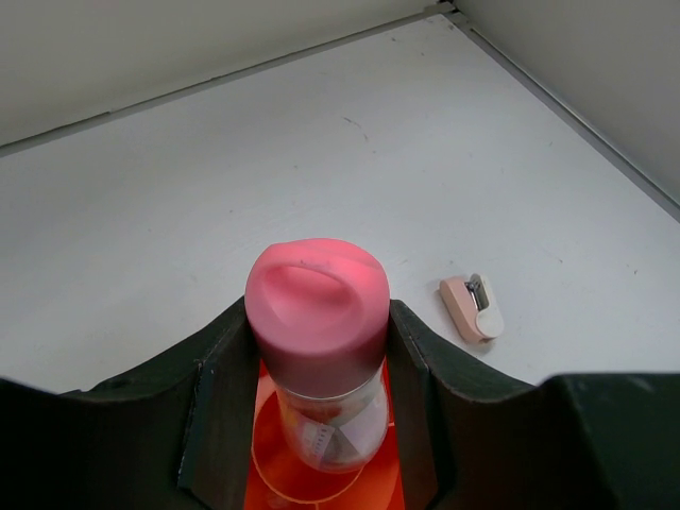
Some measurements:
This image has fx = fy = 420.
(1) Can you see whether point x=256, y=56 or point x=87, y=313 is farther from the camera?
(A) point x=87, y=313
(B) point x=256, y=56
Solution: (B)
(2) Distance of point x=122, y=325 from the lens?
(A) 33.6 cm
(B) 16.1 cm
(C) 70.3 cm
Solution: (A)
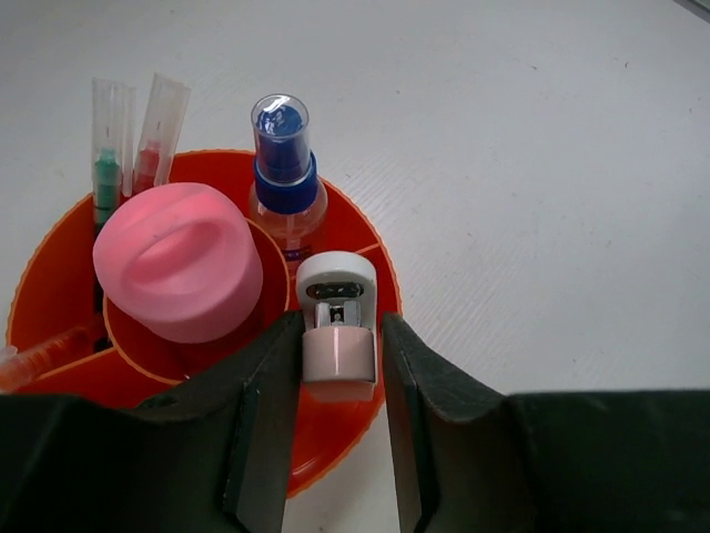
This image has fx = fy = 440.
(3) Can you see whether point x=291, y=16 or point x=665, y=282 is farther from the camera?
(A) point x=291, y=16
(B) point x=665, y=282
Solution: (A)
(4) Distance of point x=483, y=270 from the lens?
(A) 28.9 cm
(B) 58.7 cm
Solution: (A)
